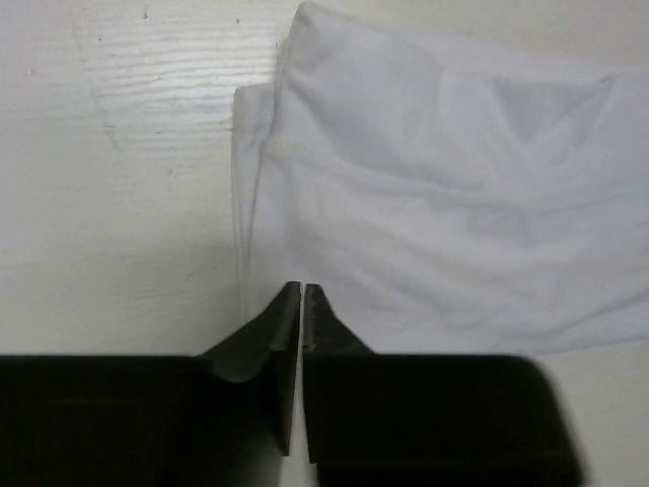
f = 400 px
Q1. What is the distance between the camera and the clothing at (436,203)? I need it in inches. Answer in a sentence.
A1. Along the camera's viewing axis, the clothing at (436,203) is 9.1 inches out.

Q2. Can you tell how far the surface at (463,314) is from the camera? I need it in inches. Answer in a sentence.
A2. The range from the camera to the surface at (463,314) is 9.8 inches.

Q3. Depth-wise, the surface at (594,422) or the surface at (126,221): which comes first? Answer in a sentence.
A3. For the surface at (594,422) versus the surface at (126,221), closer to the camera is the surface at (126,221).

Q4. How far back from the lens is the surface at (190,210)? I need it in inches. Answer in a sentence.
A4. From the lens, the surface at (190,210) is about 8.0 inches away.

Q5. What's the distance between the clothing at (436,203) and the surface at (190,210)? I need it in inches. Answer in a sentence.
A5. Taking depth into account, the clothing at (436,203) and the surface at (190,210) are 5.4 inches apart.

